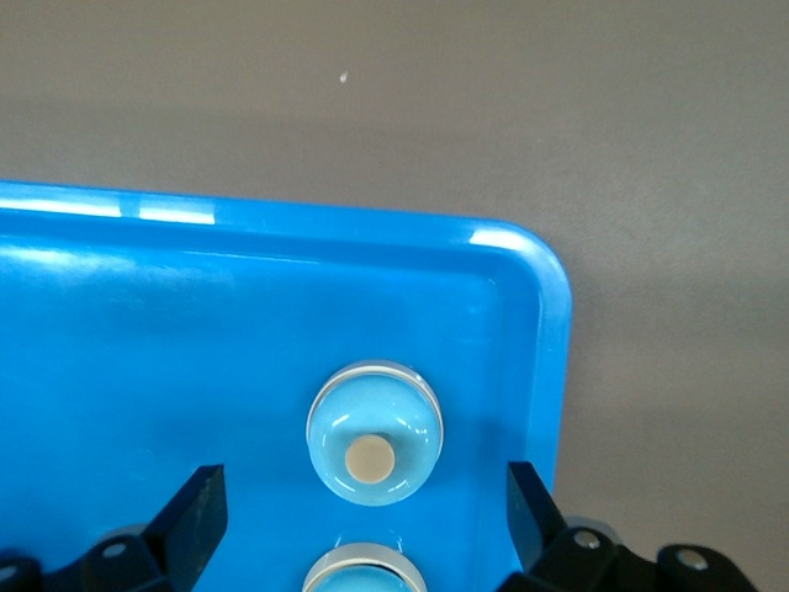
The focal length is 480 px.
Query: What's the minimum gripper opening that fits around the blue bell at column 375, row 450?
(1) 0.059 m
(2) 0.095 m
(3) 0.037 m
(4) 0.152 m
Result: 1
Query: what depth is the blue bell at column 375, row 450 at
(1) 0.625 m
(2) 0.348 m
(3) 1.124 m
(4) 0.194 m
Result: 4
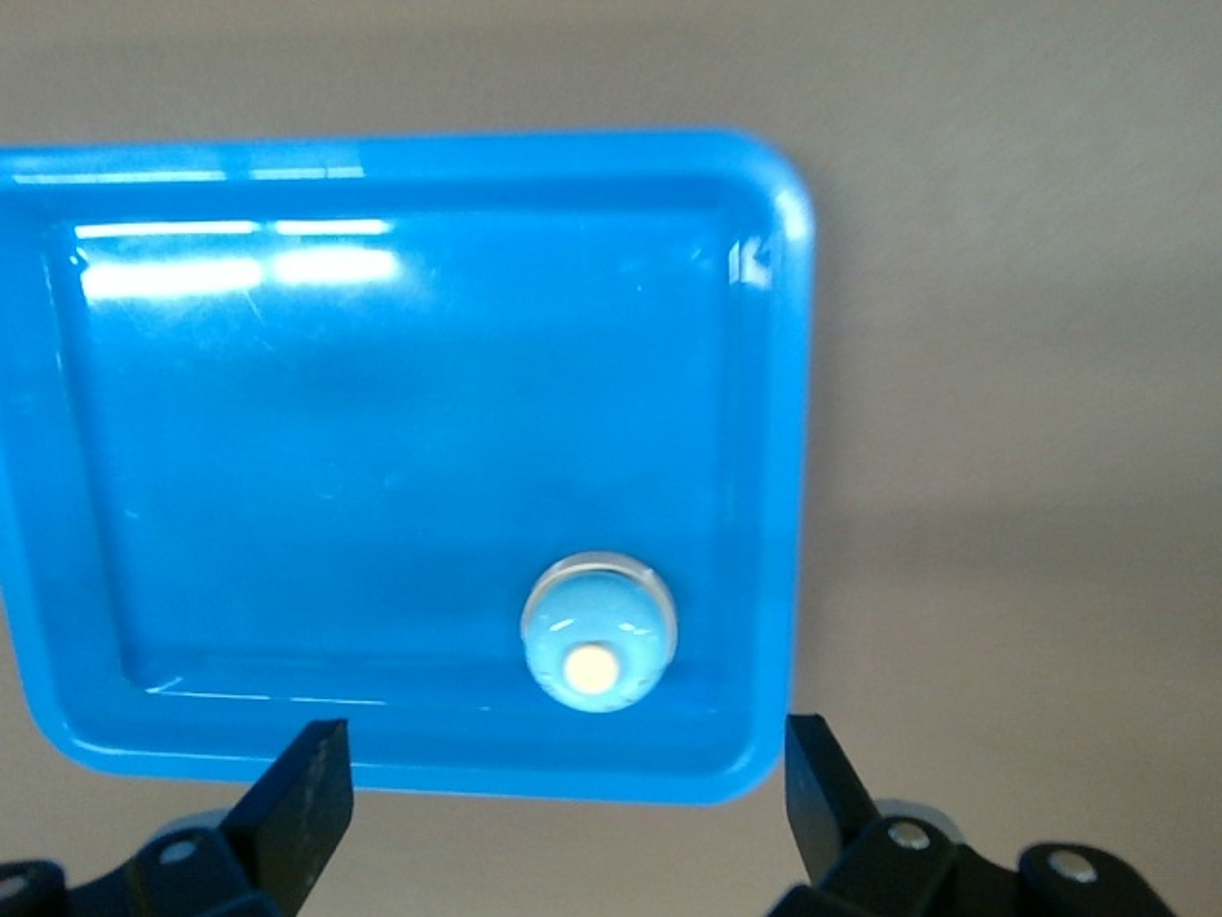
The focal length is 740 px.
Query: What's the minimum gripper opening that fits around the bell at column 600, row 635?
(1) 0.045 m
(2) 0.064 m
Result: 2
Query: what depth is the bell at column 600, row 635 at
(1) 0.285 m
(2) 0.597 m
Result: 1
